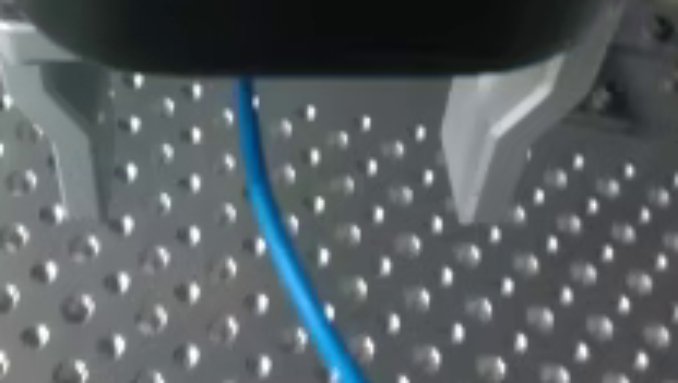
<question>Pixel (165,139) or pixel (54,381), which one's closer?</question>
<answer>pixel (54,381)</answer>
<question>Could you figure out which of pixel (207,126) and pixel (594,99) is farther away?</question>
<answer>pixel (594,99)</answer>
<question>How far is pixel (617,240) from pixel (165,139), in mm? Leave out the unit.</question>
<answer>155</answer>
<question>Say the depth of pixel (640,342). [mm] Leave out the unit.</question>
<answer>323</answer>
<question>Check: pixel (381,201) nearer than 500 millimetres to camera?</question>
<answer>Yes</answer>
<question>Along the viewing direction, how far away is pixel (617,240), in mm? Leave out the unit.</question>
<answer>349</answer>
